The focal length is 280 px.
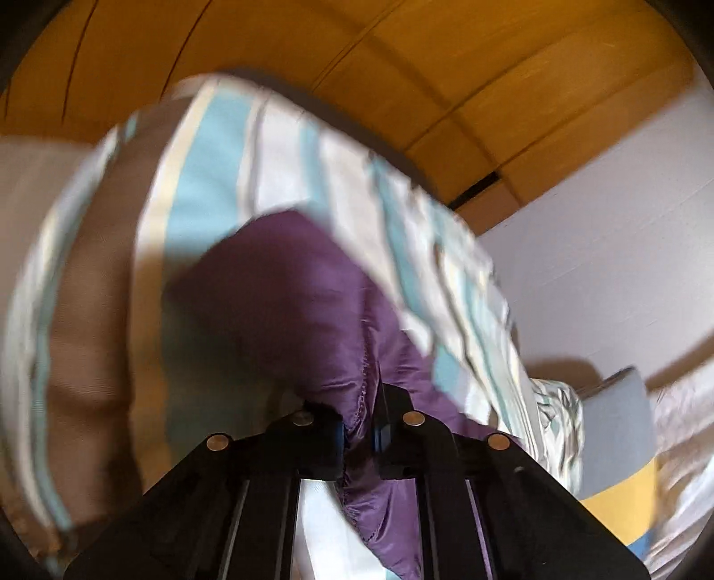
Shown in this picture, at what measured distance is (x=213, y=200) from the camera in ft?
0.539

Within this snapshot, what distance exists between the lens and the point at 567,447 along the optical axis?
52.5 centimetres

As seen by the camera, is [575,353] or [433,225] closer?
[433,225]

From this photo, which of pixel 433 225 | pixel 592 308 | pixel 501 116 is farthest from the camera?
pixel 592 308

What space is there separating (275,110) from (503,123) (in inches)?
36.39

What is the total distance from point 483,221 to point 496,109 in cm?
69.0

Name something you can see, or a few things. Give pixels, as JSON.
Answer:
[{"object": "jacket", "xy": [286, 308]}]

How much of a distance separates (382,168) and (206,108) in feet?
0.856

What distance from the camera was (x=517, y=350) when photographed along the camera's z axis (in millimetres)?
416

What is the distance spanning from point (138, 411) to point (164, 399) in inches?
0.61

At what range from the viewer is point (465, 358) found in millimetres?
283

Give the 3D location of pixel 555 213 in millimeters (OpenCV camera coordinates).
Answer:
(1010, -433, 1097)

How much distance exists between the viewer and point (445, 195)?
1123 mm

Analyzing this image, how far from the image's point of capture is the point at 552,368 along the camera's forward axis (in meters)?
1.008

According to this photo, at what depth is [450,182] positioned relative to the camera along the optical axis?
1.052m

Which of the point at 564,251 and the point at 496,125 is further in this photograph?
the point at 564,251

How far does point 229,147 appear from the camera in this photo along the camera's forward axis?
19.6 cm

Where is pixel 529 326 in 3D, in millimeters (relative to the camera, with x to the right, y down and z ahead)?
(831, 137, 1150)
